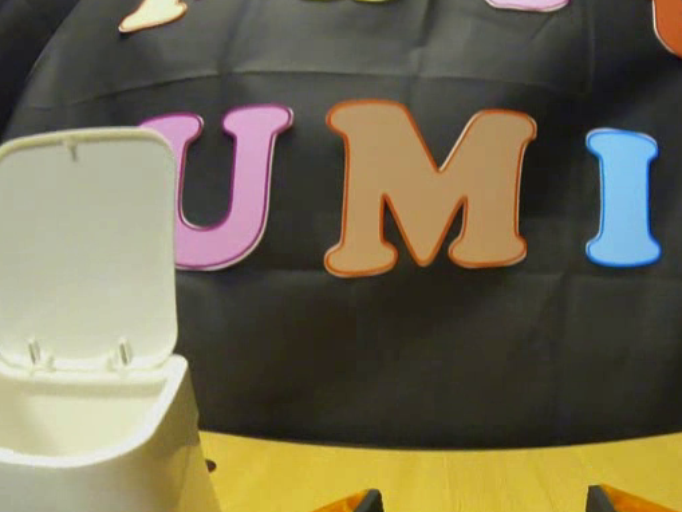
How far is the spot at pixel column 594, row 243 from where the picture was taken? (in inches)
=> 22.3 in
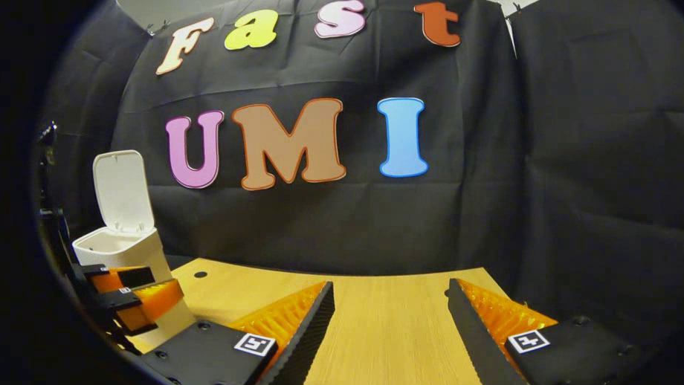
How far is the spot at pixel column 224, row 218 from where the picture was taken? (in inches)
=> 31.7 in
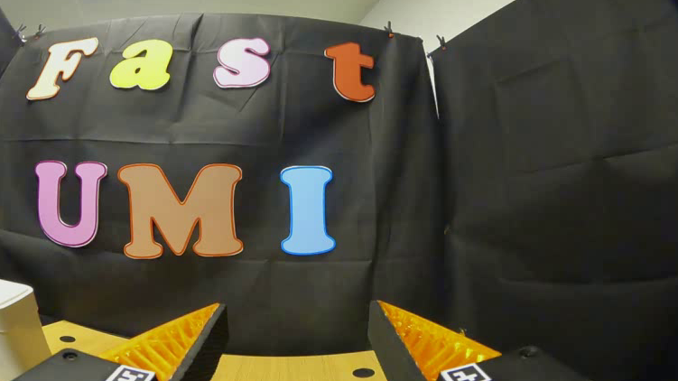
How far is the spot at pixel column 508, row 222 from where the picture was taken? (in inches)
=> 29.0 in
